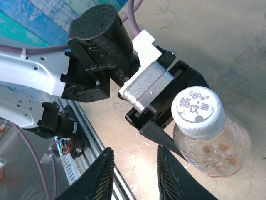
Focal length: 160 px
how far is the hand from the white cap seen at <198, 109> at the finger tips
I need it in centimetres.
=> around 4.5 cm
